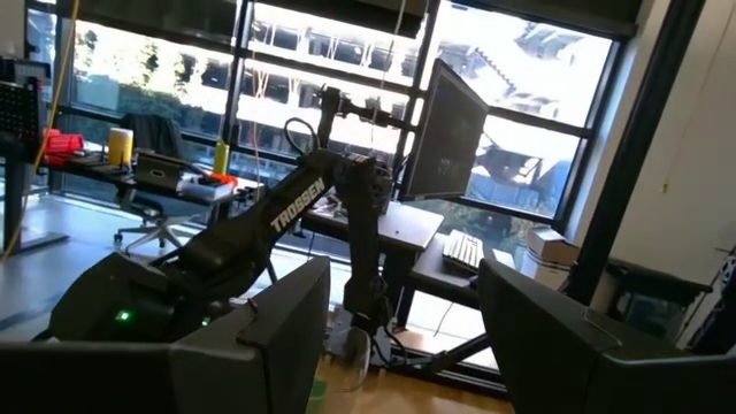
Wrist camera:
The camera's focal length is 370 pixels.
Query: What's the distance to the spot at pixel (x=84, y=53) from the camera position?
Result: The camera is 3.36 meters from the spot at pixel (x=84, y=53).
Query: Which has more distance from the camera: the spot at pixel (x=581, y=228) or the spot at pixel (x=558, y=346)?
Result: I'd go with the spot at pixel (x=581, y=228).
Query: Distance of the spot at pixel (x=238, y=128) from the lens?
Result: 3.45 meters from the camera.
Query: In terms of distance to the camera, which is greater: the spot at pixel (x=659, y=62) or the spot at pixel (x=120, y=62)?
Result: It would be the spot at pixel (x=120, y=62).
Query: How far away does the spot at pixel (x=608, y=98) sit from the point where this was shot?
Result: About 3.23 meters from the camera.
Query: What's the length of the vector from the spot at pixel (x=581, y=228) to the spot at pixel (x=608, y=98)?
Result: My estimate is 1.16 meters.
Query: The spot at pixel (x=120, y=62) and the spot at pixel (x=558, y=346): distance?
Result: Roughly 4.27 meters in a straight line.
